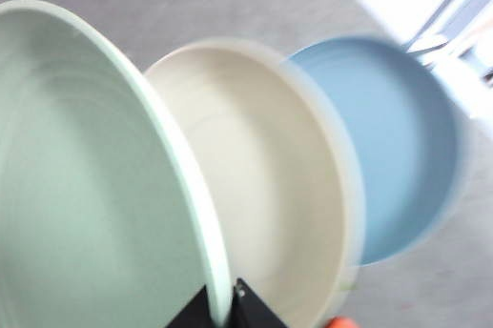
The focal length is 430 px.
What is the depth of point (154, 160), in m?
0.14
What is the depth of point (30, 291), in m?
0.21
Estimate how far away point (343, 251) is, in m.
0.23
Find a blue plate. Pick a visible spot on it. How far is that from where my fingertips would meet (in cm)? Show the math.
Where the fingertips would meet: pixel (228, 310), depth ≈ 12.3 cm
Blue plate: pixel (393, 106), depth ≈ 37.3 cm
Forward = object depth − fingertip depth = 37.3 − 12.3 = 25.0 cm
Right of the fingertips ≈ 14.3 cm
Down from the fingertips ≈ -11.6 cm
Straight-line distance = √(forward² + right² + down²) = √(25.0² + 14.3² + (-11.6)²) = 31.0 cm
